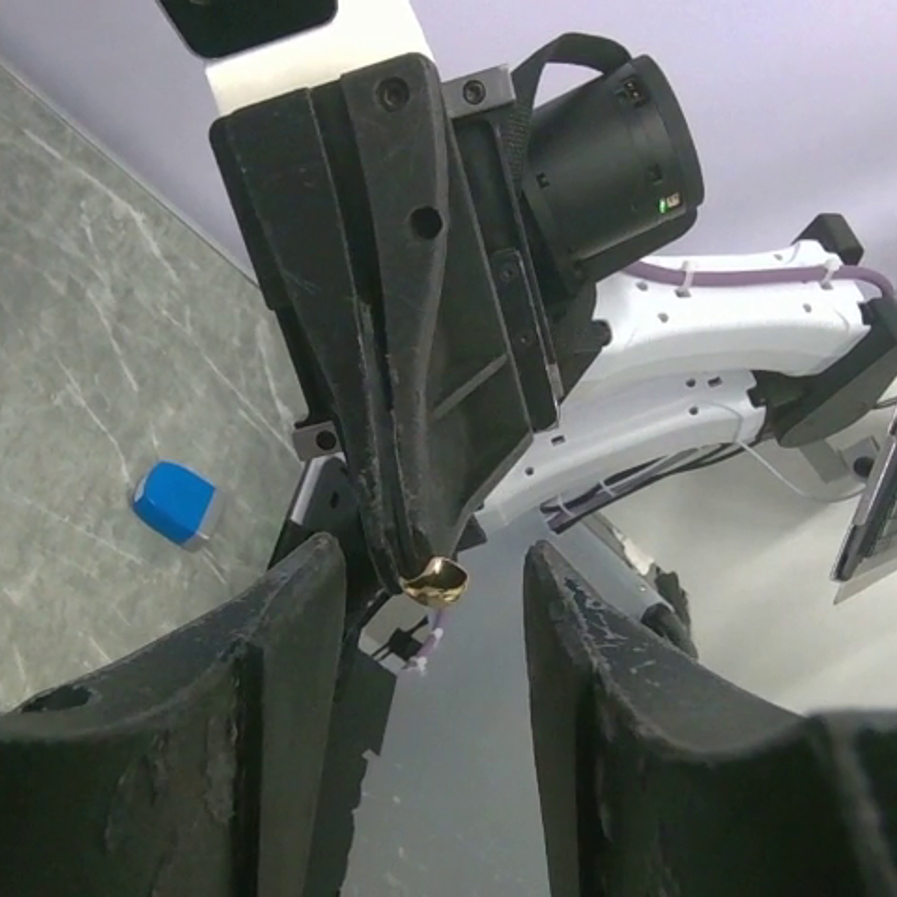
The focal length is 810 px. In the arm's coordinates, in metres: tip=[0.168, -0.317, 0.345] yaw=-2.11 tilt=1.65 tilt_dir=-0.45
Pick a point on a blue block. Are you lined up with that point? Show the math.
Blue block: at (172, 499)
Where the gripper would land if lowered straight down: (428, 550)
Offset right in the image ≈ 0.055 m (as if seen from straight overhead; perspective puts the point's pixel left of the landing spot)
Offset up in the image ≈ 0.249 m
Image right, in the arm's axes = (cos(yaw), sin(yaw)) = (cos(-2.11), sin(-2.11)) = (-0.513, -0.858)
Image up, in the arm's axes = (-sin(yaw), cos(yaw)) = (0.858, -0.513)
Move = offset right × image right + offset up × image up = 0.055 × (-0.513, -0.858) + 0.249 × (0.858, -0.513) = (0.185, -0.175) m
Target = tip + move = (0.168, -0.317) + (0.185, -0.175) = (0.353, -0.492) m
Length of the move = √(0.185² + (-0.175)²) = 0.255 m
Lined up (within 0.02 m)? 0.255 ≥ 0.02, so no
